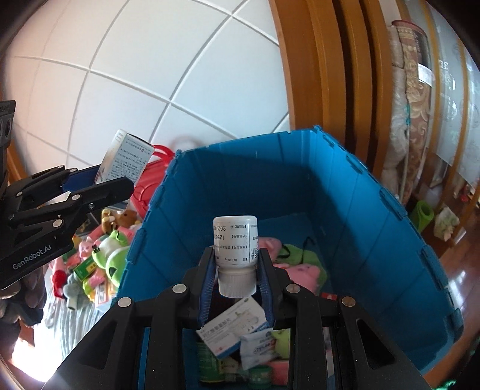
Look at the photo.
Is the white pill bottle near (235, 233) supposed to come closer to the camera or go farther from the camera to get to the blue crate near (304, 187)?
Farther
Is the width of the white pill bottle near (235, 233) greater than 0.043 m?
No
